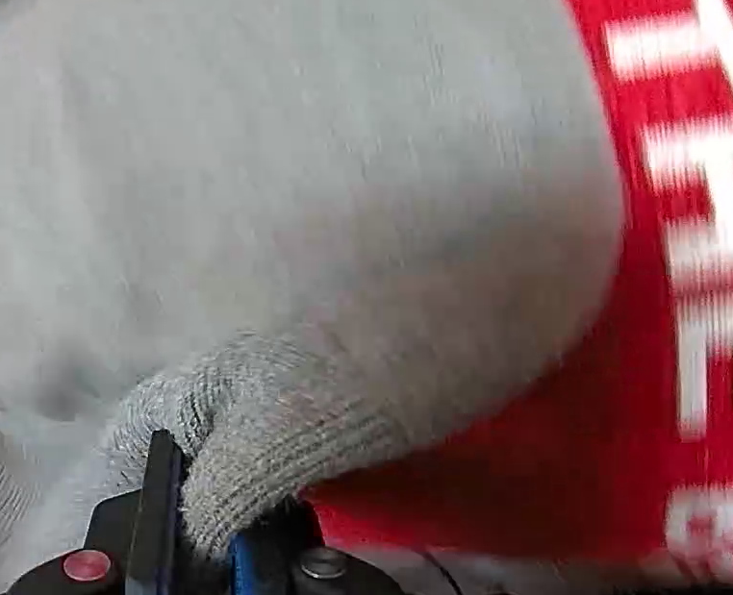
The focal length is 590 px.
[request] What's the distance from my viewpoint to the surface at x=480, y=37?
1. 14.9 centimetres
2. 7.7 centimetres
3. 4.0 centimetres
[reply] 1
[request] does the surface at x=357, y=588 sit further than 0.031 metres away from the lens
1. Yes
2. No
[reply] 1
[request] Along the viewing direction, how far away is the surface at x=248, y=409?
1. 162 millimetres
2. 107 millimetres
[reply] 2
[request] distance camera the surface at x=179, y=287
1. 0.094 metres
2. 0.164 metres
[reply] 2
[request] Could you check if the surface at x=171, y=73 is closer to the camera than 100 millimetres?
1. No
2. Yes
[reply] 1
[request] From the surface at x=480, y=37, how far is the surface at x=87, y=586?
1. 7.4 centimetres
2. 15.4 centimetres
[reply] 2
